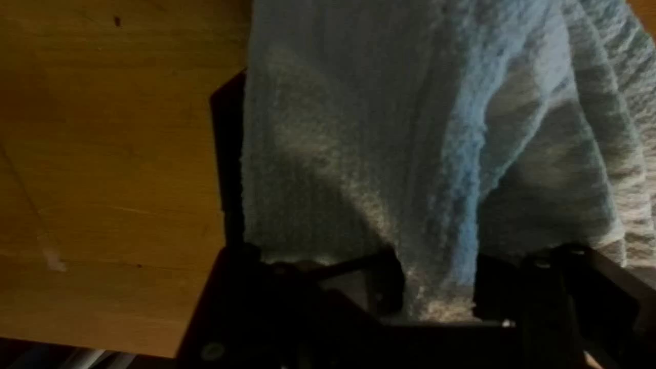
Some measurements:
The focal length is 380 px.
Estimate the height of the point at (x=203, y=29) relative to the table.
0.0 inches.

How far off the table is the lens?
10.1 inches.

